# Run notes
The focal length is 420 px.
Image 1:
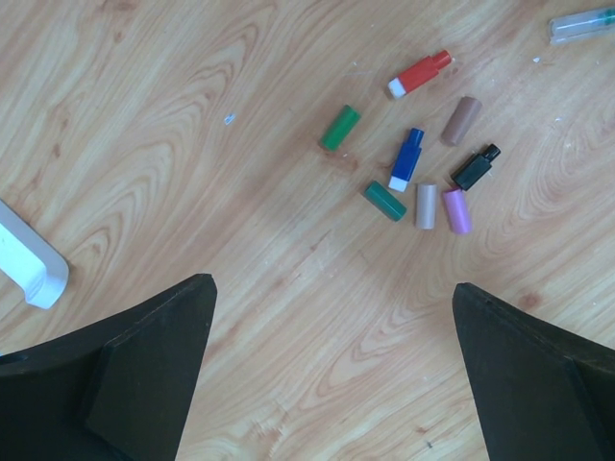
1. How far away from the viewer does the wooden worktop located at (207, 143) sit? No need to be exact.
around 12 inches
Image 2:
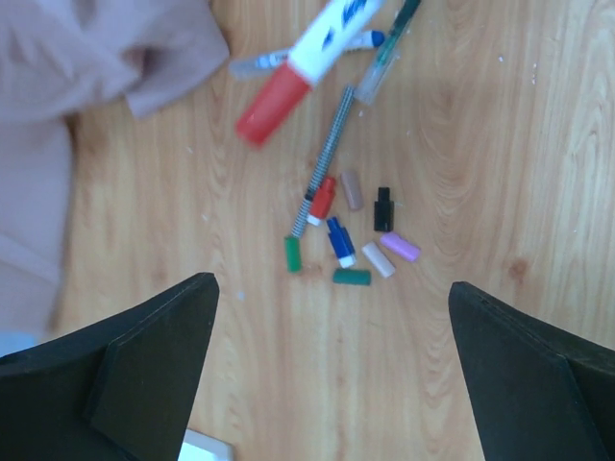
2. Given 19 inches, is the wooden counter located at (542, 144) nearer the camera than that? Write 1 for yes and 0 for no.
1
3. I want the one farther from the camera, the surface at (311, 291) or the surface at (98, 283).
the surface at (98, 283)
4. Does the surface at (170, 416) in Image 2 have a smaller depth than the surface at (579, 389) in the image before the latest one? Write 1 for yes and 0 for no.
0
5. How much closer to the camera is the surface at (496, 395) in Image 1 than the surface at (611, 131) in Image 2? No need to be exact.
5 inches
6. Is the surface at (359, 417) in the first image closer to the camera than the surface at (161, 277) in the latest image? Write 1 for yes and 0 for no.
1
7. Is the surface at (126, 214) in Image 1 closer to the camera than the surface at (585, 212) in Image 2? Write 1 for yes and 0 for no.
0
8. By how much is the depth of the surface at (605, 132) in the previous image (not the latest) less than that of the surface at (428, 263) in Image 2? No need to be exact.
2 inches
